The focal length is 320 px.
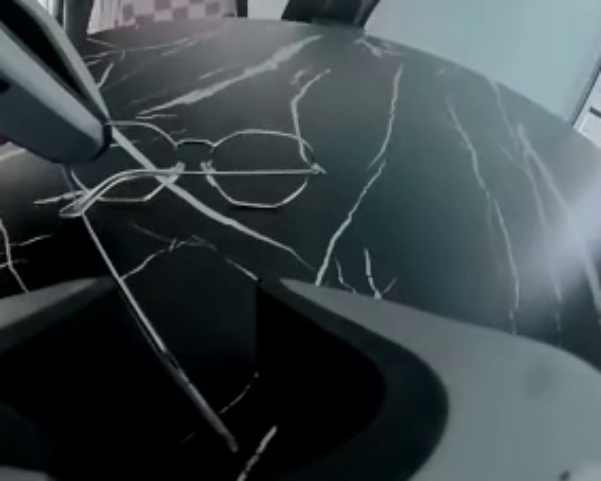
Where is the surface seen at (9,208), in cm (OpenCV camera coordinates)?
(-14.8, -0.5, 12.4)

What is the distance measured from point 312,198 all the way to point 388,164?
0.271 feet

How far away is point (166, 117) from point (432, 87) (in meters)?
0.355

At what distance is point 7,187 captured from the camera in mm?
130

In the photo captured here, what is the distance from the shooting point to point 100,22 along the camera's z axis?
1058 millimetres

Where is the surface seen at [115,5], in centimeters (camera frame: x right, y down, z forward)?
(-72.5, -94.1, 90.6)

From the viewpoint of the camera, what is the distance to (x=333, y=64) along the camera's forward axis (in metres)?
0.377

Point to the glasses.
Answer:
[227,166]

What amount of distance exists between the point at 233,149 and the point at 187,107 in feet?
0.216

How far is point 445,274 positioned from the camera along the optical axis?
0.190 m

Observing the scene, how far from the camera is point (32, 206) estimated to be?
0.131 meters

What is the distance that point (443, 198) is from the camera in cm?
23.7

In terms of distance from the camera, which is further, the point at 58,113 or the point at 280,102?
the point at 280,102

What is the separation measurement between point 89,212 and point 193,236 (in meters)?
0.057

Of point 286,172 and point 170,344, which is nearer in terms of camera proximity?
point 170,344

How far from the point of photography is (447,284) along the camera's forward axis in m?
0.186

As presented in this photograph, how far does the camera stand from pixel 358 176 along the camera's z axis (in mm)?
227

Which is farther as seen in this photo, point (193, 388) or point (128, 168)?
point (128, 168)
